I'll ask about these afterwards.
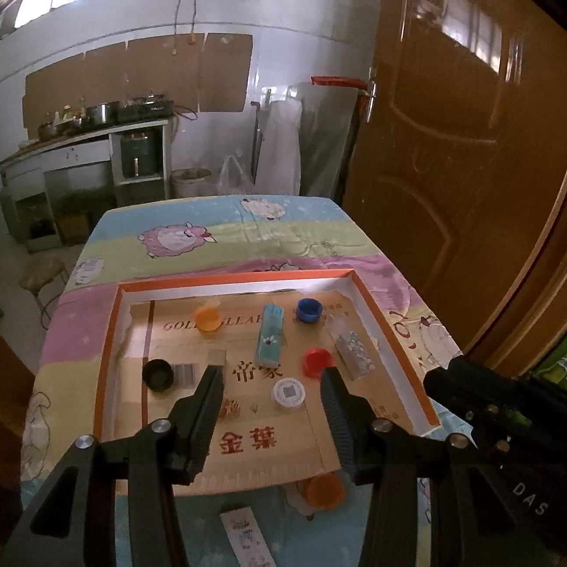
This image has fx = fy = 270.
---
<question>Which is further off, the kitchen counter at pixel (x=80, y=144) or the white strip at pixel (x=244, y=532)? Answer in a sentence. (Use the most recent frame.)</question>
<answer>The kitchen counter is the more distant one.</answer>
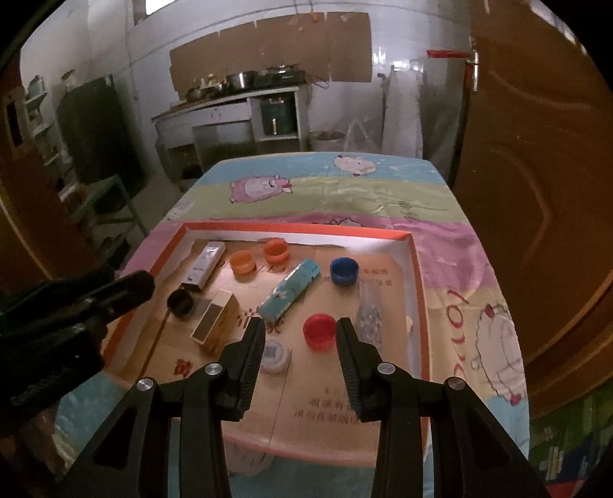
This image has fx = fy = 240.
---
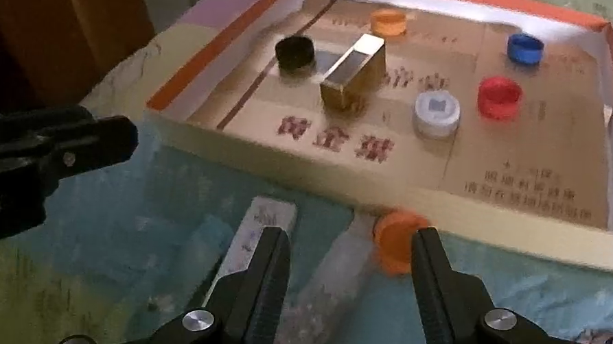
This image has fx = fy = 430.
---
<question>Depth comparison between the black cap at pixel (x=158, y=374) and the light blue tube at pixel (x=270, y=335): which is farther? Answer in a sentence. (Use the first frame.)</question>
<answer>The light blue tube is farther.</answer>
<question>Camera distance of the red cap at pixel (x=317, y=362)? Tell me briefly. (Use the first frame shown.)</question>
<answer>Roughly 258 mm.</answer>
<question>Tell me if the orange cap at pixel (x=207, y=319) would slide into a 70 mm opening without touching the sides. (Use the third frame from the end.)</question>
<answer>Yes.</answer>
